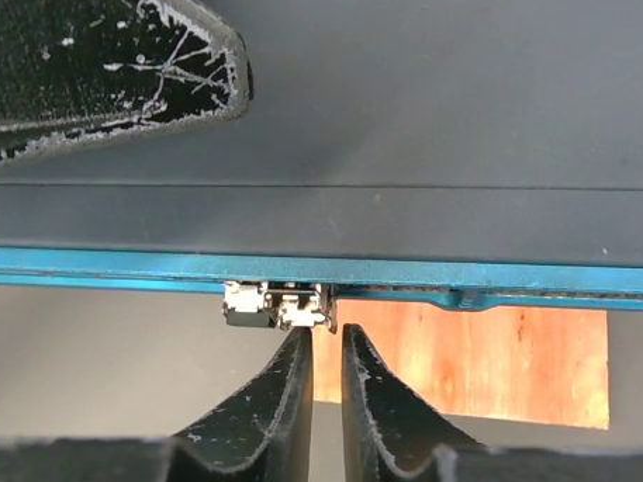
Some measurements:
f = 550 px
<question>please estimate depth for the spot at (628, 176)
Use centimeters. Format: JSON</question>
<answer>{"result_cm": 10.9}</answer>
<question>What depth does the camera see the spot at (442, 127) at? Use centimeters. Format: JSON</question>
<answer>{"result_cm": 11.9}</answer>
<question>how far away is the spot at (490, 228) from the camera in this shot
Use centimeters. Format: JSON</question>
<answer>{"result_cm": 11.1}</answer>
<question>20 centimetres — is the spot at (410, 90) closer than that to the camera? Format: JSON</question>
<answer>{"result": true}</answer>
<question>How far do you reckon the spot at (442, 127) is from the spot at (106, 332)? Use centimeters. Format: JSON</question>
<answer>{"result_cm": 39.0}</answer>
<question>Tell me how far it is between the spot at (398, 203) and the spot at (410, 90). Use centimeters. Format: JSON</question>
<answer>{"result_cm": 2.6}</answer>
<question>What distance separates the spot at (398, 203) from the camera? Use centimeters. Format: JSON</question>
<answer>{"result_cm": 11.6}</answer>
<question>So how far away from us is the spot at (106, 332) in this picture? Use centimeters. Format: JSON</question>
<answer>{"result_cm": 44.1}</answer>
